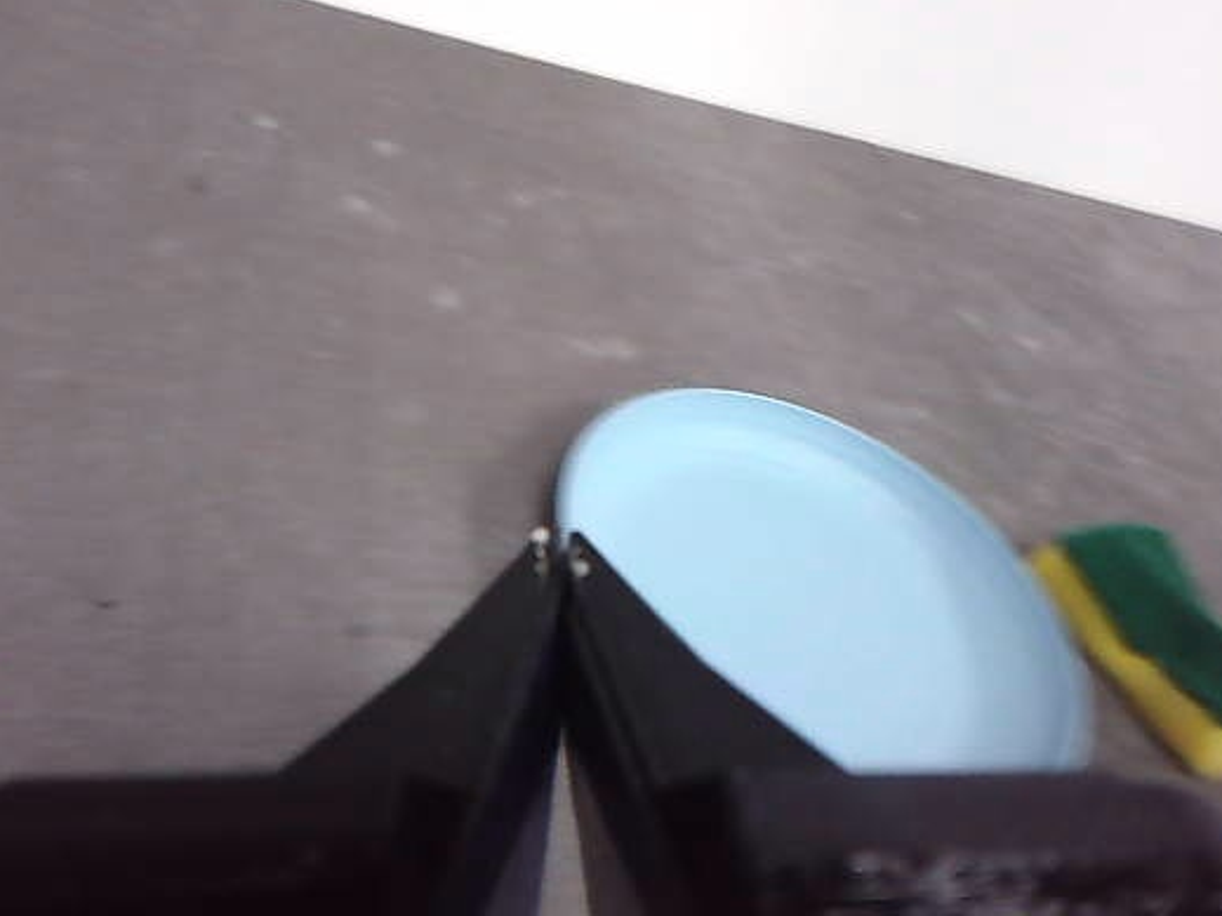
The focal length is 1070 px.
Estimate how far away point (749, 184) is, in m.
0.734
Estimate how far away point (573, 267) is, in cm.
56.2
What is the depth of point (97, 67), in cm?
56.3
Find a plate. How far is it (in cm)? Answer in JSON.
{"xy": [820, 596], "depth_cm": 40.9}
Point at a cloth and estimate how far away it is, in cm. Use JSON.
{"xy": [1176, 641], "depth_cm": 43.0}
